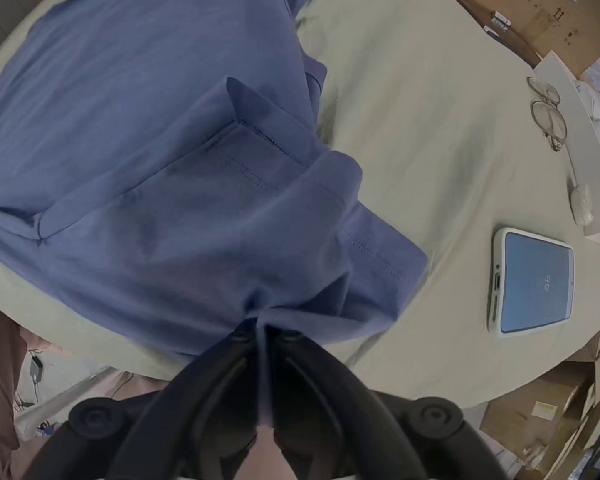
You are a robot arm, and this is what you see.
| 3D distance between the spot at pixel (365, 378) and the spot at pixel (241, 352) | 72 mm. |
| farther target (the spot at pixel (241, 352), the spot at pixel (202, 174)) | The spot at pixel (202, 174). |
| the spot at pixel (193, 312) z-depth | 107 mm. |
